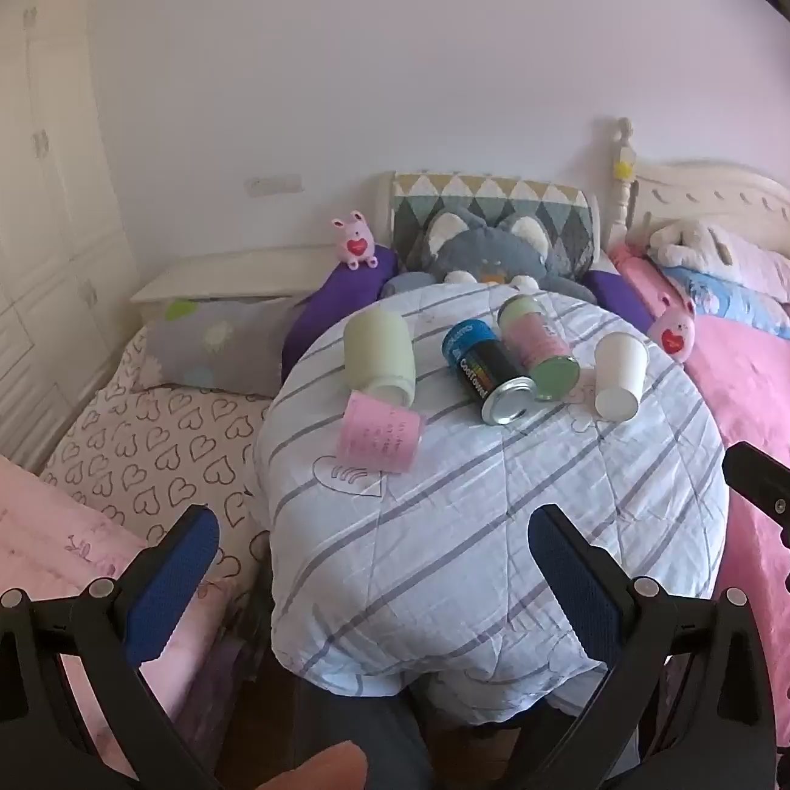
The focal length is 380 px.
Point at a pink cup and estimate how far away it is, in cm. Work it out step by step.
Pixel: (380, 434)
Edges: (341, 424), (416, 449)
Size in pixels = √((416 − 341)² + (449 − 424)²) = 79 px
Physical size ≈ 6.7 cm
Distance from the camera = focal length × physical size ÷ size in pixels = 380 × 6.7 ÷ 79 = 32.2 cm
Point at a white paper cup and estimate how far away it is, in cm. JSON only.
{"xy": [620, 355], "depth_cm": 35.1}
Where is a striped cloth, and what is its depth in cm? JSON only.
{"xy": [404, 577], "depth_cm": 26.6}
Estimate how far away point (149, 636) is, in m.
0.061
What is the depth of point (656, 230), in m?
0.984
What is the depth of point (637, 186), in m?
0.917
